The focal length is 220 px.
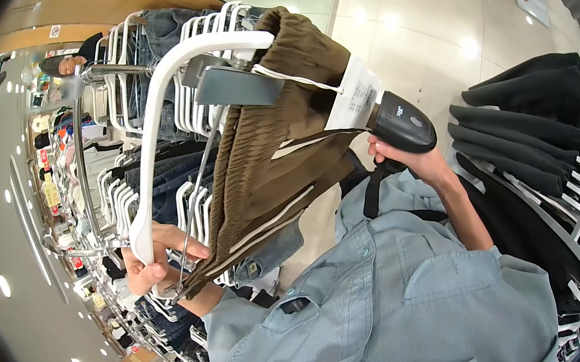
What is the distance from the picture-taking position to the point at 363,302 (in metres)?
0.209

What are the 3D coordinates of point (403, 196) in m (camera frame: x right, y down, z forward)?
(0.232, 0.032, 0.407)

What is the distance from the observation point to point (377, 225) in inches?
14.88

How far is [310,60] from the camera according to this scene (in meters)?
0.127

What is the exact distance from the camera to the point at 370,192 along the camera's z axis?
1.536 feet

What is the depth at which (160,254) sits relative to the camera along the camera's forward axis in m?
0.190

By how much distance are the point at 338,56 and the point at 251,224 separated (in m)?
0.226

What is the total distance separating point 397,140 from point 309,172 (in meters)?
0.170

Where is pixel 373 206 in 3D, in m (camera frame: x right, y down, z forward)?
(0.177, 0.054, 0.441)

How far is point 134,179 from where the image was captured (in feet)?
1.983

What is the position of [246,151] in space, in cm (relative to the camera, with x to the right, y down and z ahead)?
(-3.1, -2.1, 15.4)

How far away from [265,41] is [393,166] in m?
0.302

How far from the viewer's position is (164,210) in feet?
2.193

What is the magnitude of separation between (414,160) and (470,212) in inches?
6.32

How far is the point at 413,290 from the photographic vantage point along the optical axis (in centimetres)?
18.6

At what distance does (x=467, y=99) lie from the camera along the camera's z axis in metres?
1.006

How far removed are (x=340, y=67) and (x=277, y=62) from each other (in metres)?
0.074
